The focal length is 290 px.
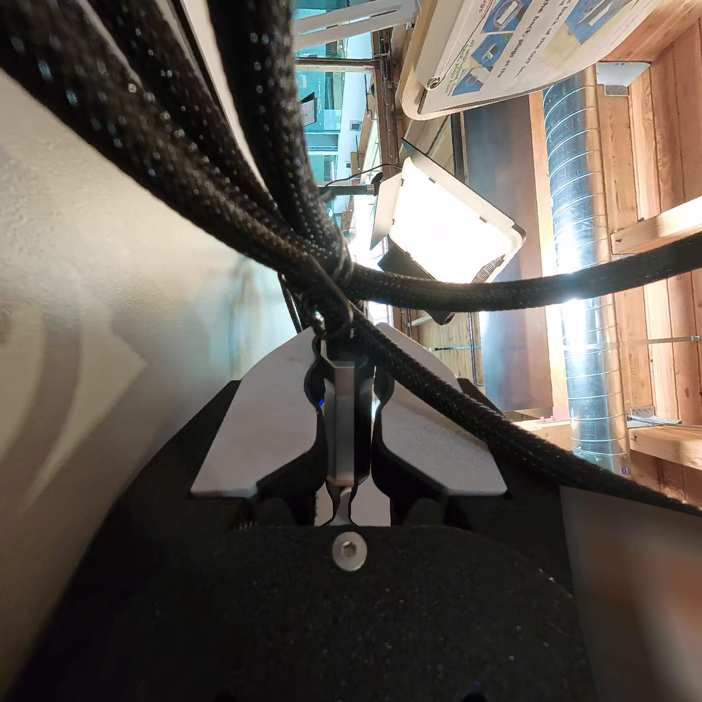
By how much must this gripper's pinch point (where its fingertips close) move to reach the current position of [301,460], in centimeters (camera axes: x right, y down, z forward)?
(-1.1, 3.5, -7.5)

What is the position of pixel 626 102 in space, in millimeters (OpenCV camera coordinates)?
(1956, -1761, 2091)

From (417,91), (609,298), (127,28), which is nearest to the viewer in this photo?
(127,28)

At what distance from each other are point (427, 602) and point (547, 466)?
40 millimetres

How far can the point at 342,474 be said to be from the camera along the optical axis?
10.7 cm

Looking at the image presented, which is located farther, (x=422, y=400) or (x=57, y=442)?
(x=422, y=400)

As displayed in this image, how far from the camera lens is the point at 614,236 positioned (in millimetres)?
1867

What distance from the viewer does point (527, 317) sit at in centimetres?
223.9

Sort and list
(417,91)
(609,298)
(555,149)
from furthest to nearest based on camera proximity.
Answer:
(555,149) → (609,298) → (417,91)

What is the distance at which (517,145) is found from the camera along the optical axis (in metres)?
2.348

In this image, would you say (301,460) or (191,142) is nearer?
(191,142)

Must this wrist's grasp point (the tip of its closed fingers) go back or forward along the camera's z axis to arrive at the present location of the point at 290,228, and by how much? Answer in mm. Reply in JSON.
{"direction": "back", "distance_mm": 83}

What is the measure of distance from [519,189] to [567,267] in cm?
101.7

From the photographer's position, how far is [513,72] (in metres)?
0.296

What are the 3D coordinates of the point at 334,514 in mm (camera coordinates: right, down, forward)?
(-11, 110, 197)

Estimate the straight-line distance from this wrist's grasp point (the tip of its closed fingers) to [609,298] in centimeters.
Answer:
206.0

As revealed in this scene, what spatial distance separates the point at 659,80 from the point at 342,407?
3.224 metres

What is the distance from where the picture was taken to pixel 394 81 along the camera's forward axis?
4.870 meters

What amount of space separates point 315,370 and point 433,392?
0.132 feet

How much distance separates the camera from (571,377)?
1731 millimetres

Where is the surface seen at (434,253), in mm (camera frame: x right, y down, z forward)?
(184, -216, 650)

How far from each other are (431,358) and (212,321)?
90mm

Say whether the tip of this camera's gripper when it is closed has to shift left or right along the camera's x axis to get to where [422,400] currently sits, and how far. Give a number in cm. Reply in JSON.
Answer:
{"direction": "right", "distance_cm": 2.0}

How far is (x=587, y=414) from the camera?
165.8cm

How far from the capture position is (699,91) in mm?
1714

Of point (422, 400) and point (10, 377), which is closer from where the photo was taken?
point (10, 377)
